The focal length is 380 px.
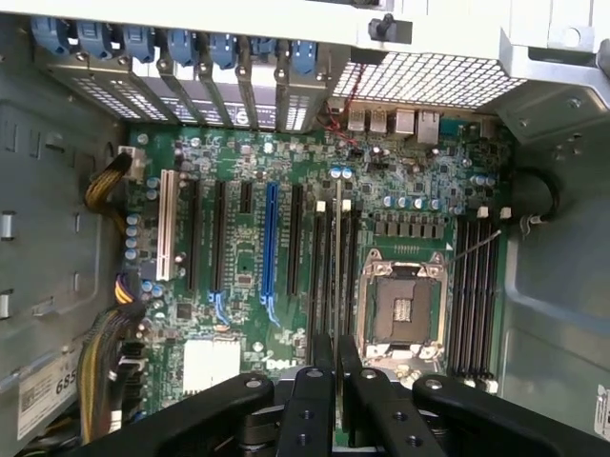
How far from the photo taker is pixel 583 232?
24.9 cm

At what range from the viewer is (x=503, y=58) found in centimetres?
17.2

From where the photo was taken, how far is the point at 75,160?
0.236 m

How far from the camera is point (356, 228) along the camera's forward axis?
31.1 cm

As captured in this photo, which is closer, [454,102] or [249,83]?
[249,83]

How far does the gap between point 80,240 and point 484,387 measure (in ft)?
1.092

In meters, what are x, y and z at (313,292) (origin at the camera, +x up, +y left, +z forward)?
(-0.050, -0.007, 0.311)

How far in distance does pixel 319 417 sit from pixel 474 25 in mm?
172

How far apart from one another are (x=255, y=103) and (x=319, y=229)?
0.379 ft

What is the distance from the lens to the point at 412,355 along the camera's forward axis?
32.0cm

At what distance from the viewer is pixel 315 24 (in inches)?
6.23

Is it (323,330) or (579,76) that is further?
(323,330)

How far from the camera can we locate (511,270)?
0.324 m

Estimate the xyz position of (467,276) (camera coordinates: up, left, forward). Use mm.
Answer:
(-38, -140, 322)

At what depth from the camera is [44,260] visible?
208 mm

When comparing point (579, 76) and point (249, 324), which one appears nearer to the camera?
point (579, 76)

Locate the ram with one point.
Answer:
(337, 257)

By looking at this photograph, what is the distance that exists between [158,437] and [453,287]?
0.295m

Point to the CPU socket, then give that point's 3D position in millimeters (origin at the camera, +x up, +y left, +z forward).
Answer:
(400, 310), at (-67, -82, 320)
